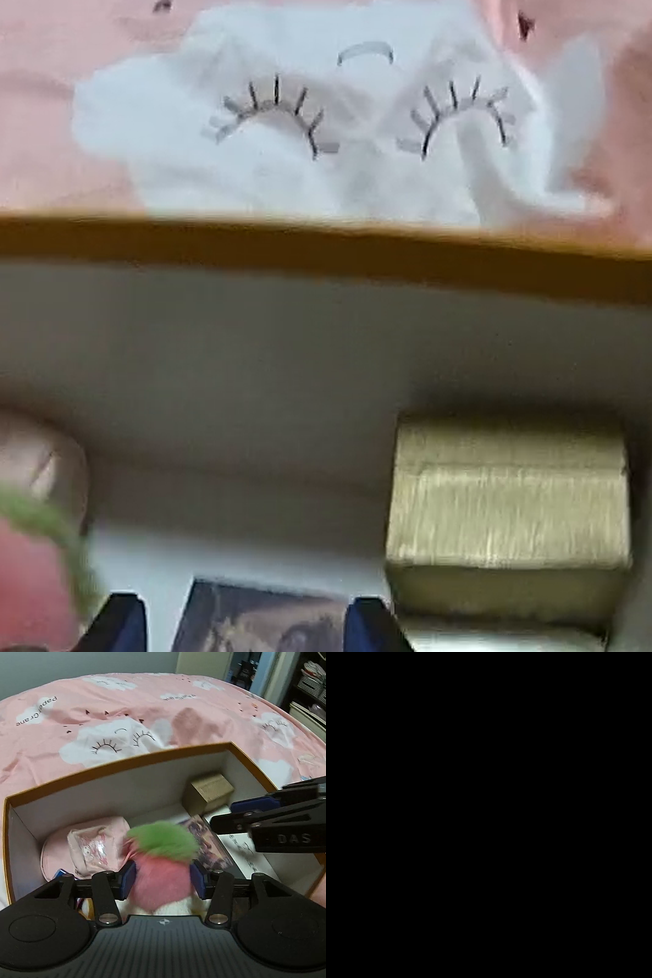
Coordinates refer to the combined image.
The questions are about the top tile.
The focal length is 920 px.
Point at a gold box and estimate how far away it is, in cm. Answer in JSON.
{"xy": [509, 514], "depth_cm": 21.0}
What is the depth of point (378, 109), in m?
0.356
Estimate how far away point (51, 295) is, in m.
0.236
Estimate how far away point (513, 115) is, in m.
0.348
